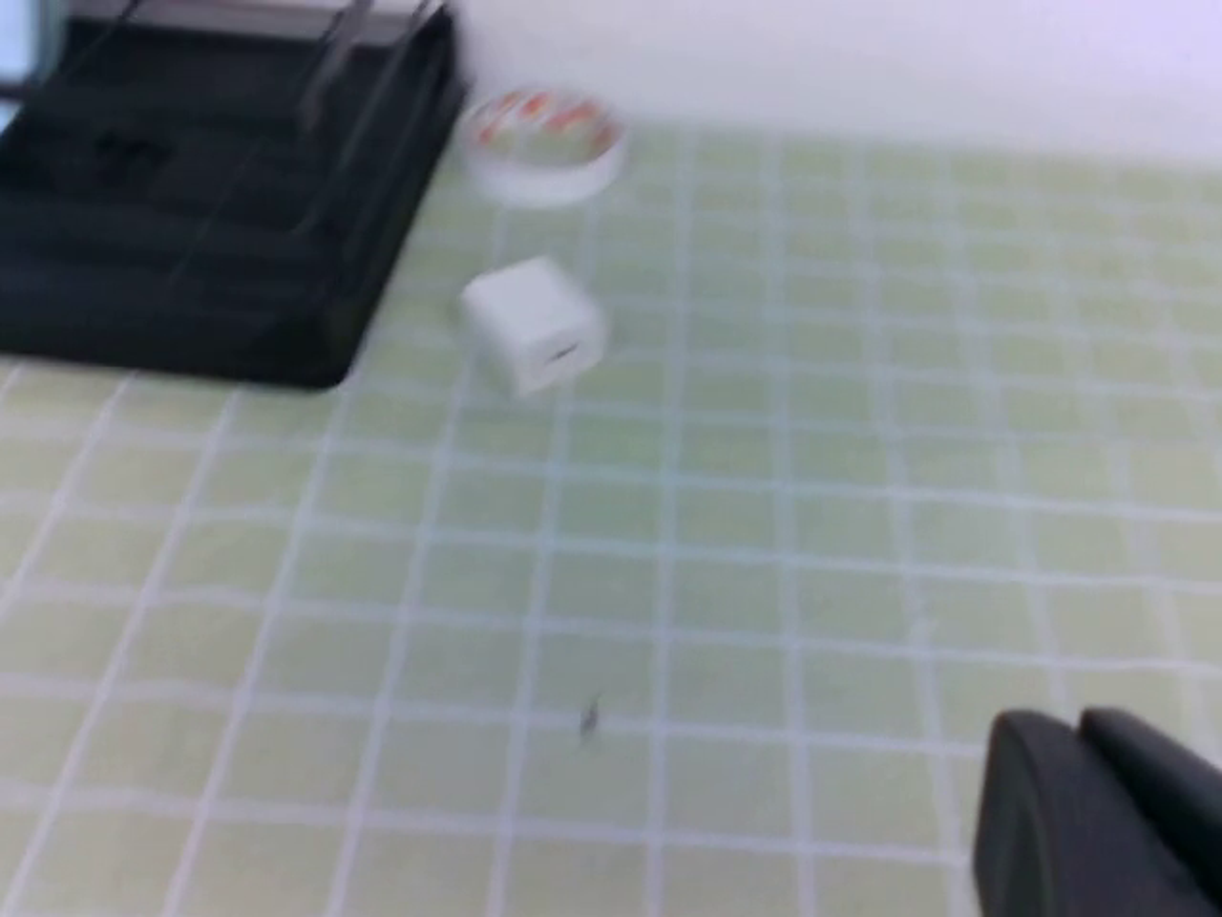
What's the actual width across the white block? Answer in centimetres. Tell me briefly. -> 5.3 cm or so.
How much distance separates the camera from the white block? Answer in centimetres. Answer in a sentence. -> It's about 52.8 cm away.
